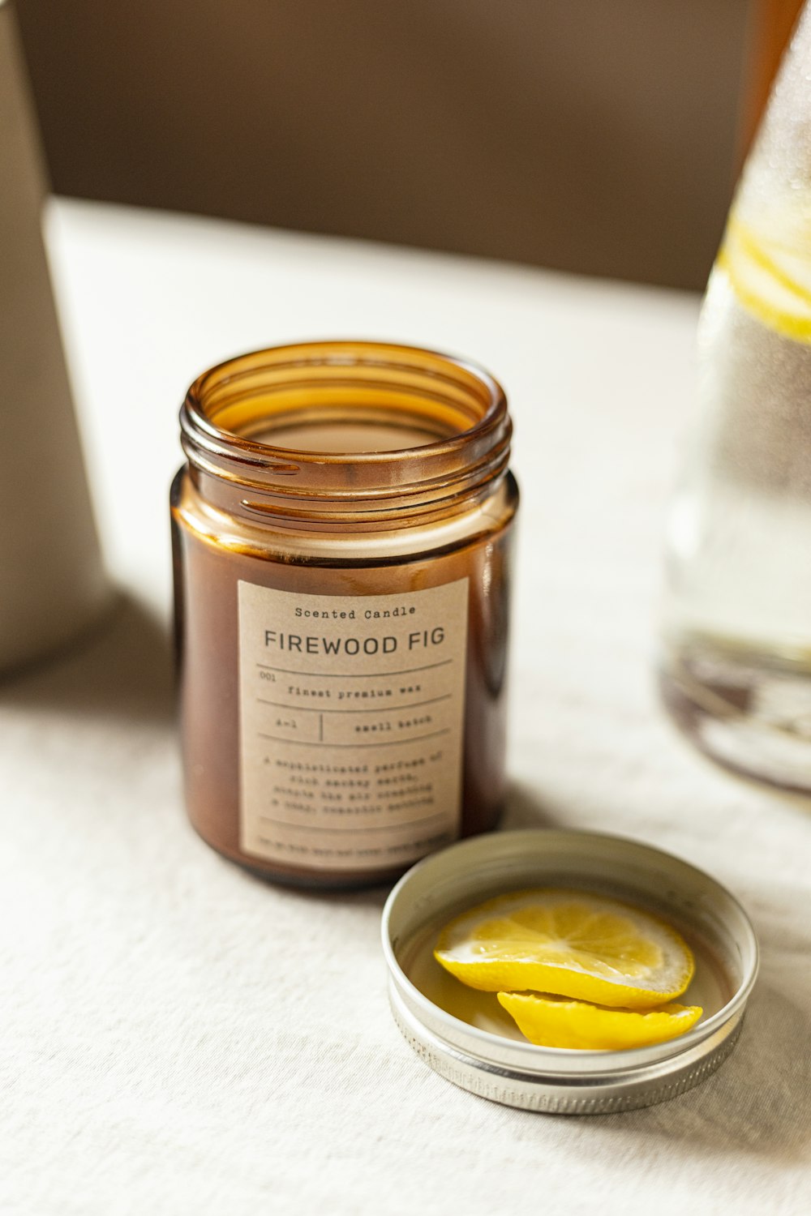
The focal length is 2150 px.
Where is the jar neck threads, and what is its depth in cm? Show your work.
Pixel: (345, 432)
Opposite edges: (182, 432), (508, 434)
Apparent size = sqrt((508 - 182)^2 + (434 - 432)^2) = 326 px
True size: about 6.8 cm
Depth = focal length * true size / apparent size = 2150 * 6.8 / 326 = 44.8 cm
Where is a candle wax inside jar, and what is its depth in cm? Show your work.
Pixel: (345, 438)
Opposite edges: (251, 435), (443, 438)
Apparent size = sqrt((443 - 251)^2 + (438 - 435)^2) = 192 px
True size: about 4.2 cm
Depth = focal length * true size / apparent size = 2150 * 4.2 / 192 = 47.0 cm
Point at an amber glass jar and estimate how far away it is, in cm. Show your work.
Pixel: (343, 608)
Opposite edges: (336, 885), (347, 342)
Apparent size = sqrt((347 - 336)^2 + (885 - 342)^2) = 543 px
True size: about 11.0 cm
Depth = focal length * true size / apparent size = 2150 * 11.0 / 543 = 43.6 cm
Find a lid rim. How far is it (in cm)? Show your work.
Pixel: (564, 1058)
Opposite edges: (389, 978), (747, 992)
Apparent size = sqrt((747 - 389)^2 + (992 - 978)^2) = 358 px
True size: about 6.6 cm
Depth = focal length * true size / apparent size = 2150 * 6.6 / 358 = 39.6 cm
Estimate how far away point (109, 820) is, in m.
0.475
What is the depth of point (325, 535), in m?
0.418
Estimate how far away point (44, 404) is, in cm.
50.6
